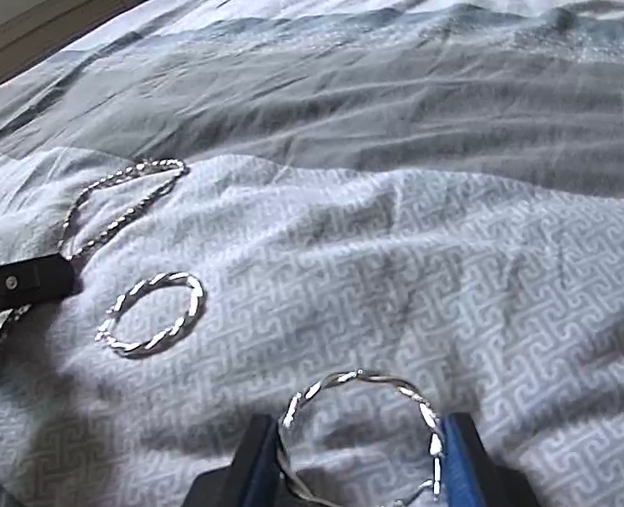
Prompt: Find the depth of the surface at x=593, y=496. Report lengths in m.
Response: I'd say 0.092 metres.

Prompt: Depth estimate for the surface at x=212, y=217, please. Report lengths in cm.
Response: I'd estimate 21.2 centimetres.

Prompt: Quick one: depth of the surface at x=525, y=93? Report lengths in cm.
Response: I'd say 24.0 centimetres.

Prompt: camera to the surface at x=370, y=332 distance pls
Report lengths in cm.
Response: Around 14.5 centimetres.

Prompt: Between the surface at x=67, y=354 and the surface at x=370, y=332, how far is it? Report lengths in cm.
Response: About 11.0 centimetres.

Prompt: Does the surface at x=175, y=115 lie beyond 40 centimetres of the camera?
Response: No.

